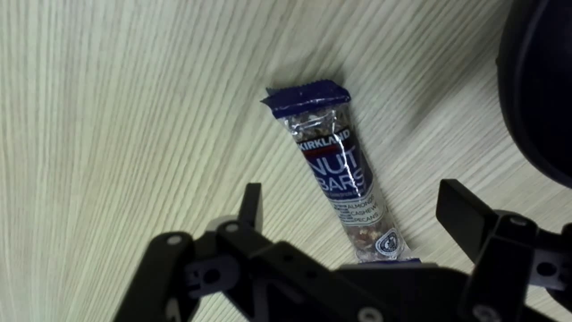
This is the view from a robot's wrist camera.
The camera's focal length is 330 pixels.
The 3D distance between the point at (424, 33) and the Kirkland nut bar @ (343, 174) comes to 8.2 cm.
Of the Kirkland nut bar @ (343, 174) and the point at (554, 50), nearest the camera position is the point at (554, 50).
The point at (324, 257) appears at a camera distance of 26.0 cm.
The real-world distance between the point at (324, 257) and the point at (554, 50) is approximately 19.5 cm.
The point at (480, 96) has a depth from the camera of 17.3 cm.
Straight-line distance, the point at (480, 96) to the point at (276, 111): 10.8 cm.
The camera is separated from the point at (424, 33) by 15.9 cm.
The point at (276, 111) lies at roughly 17.5 cm from the camera.
